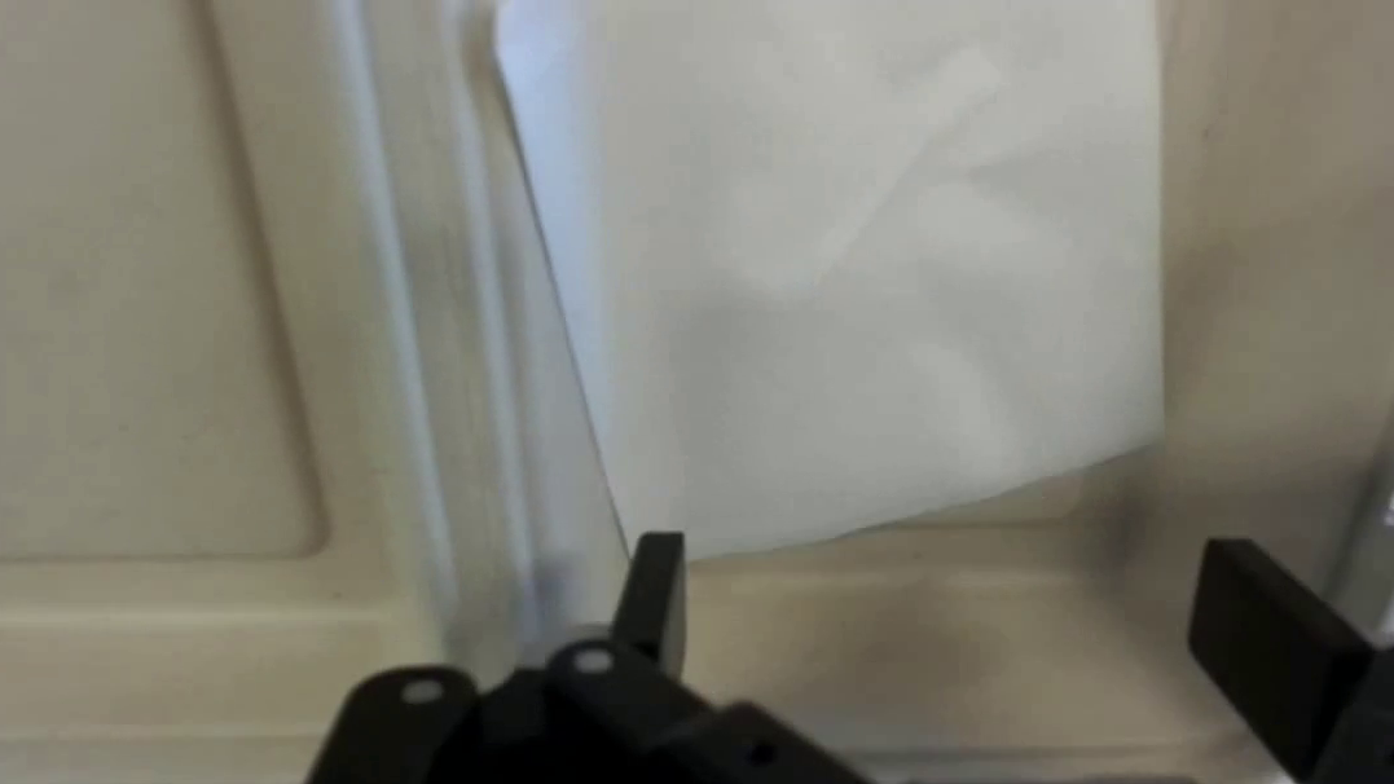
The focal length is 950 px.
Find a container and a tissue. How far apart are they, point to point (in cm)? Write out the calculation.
Container: at (118, 388), depth ≈ 17.9 cm
Tissue: at (882, 285), depth ≈ 18.3 cm
Gap in the image plane ≈ 14.6 cm
Depth gap = 18.3 − 17.9 = 0.4 cm
Total distance = √(gap in the image plane² + depth gap²) = √(14.6² + 0.4²) = 14.6 cm
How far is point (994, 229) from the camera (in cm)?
17.9
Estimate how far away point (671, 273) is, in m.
0.177
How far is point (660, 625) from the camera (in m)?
0.127
